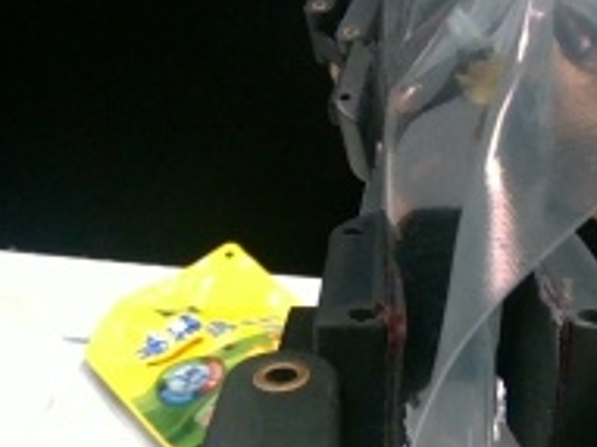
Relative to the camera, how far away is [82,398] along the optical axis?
16.85 inches

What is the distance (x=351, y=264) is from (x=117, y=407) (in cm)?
36.3

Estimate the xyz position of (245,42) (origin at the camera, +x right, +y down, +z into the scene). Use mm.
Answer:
(-63, -228, 878)

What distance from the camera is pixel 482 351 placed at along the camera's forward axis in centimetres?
7.8

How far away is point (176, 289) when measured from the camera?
1.696 ft

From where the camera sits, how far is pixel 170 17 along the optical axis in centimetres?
89.8

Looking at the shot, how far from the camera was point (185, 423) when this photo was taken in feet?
1.267

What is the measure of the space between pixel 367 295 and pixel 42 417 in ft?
1.239

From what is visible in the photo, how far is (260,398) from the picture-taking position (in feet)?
0.231

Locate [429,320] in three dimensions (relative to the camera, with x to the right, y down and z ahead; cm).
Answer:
(1.8, 1.3, 8.9)

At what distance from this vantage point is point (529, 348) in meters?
0.079

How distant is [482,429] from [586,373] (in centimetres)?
1.4

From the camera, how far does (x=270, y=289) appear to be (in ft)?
1.688

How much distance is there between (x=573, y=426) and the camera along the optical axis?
0.073 m

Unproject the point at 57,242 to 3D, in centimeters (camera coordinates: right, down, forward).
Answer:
(-34.9, 2.9, 105.2)
